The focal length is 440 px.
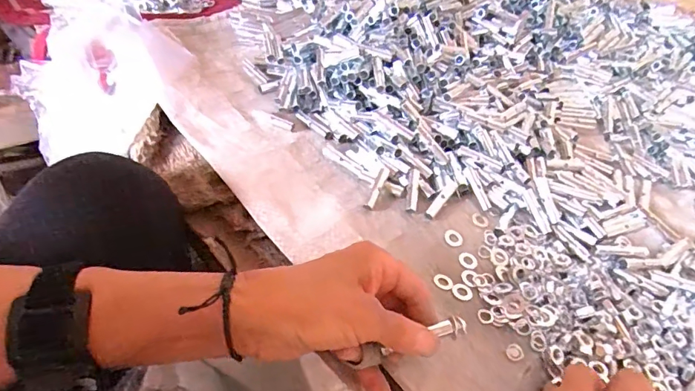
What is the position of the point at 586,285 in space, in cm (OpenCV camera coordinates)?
(19.0, 7.1, 35.0)

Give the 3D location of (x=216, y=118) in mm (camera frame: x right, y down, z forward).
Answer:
(-127, -75, 429)

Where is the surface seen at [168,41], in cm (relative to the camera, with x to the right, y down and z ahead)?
(-16.3, -14.0, 40.3)

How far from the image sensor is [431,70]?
1.484ft

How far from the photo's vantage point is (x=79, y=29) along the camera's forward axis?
0.46m

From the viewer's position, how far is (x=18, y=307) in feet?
0.72

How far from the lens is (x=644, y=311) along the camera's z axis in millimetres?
347

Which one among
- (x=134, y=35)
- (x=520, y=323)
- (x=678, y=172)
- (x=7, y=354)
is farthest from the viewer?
(x=678, y=172)

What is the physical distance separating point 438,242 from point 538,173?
125 millimetres

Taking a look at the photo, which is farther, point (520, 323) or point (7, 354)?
point (520, 323)

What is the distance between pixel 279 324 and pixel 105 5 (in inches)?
15.65

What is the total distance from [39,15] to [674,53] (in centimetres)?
78.2

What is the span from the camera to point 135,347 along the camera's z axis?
0.24m

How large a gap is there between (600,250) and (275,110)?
1.072 feet

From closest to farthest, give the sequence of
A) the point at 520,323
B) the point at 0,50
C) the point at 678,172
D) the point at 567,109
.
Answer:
the point at 520,323, the point at 678,172, the point at 567,109, the point at 0,50

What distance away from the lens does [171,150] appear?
1.369 ft

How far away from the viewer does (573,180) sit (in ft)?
1.41

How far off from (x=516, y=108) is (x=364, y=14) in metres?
0.20

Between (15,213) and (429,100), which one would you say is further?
(429,100)

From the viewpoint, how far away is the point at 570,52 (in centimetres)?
58.1

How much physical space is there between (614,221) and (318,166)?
0.28 meters

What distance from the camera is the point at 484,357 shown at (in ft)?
1.00
